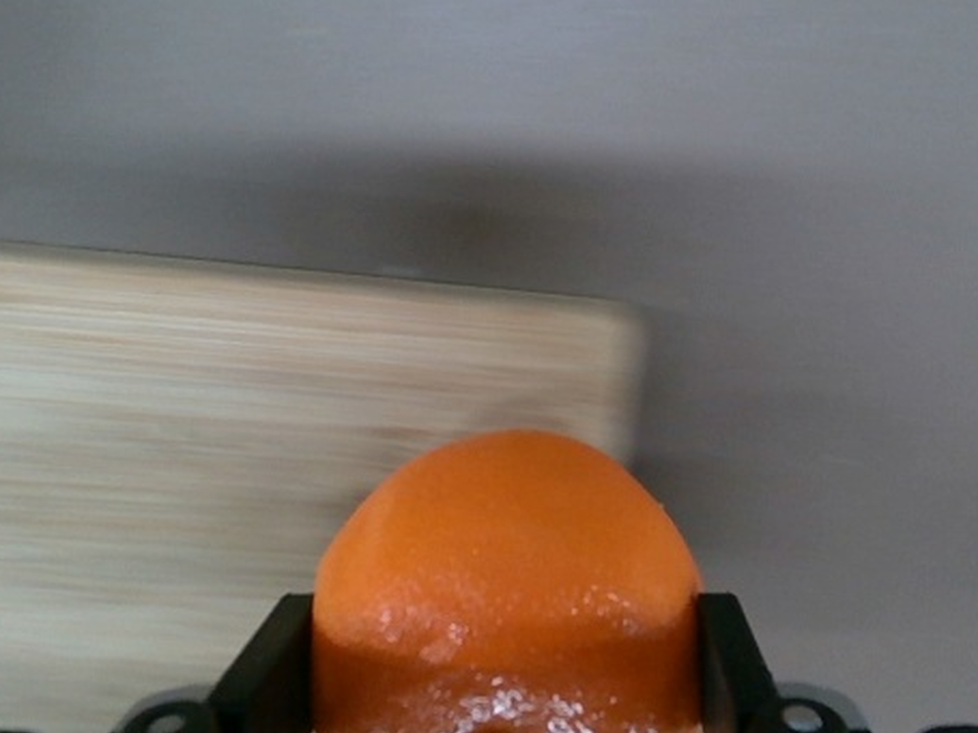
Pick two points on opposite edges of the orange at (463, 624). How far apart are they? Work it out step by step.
True span ≈ 6.4 cm
Opposite edges: (314, 624), (695, 624)
Span in the image = 695 − 314 = 381 px
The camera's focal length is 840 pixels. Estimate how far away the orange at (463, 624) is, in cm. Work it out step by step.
Distance from the camera = focal length × true span ÷ span in the image = 840 × 6.4 ÷ 381 = 14.1 cm
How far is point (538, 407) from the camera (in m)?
0.21
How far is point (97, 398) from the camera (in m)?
0.20
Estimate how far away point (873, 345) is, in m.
0.23
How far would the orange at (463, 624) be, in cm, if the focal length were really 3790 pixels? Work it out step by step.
Distance from the camera = focal length × true span ÷ span in the image = 3790 × 6.4 ÷ 381 = 63.7 cm
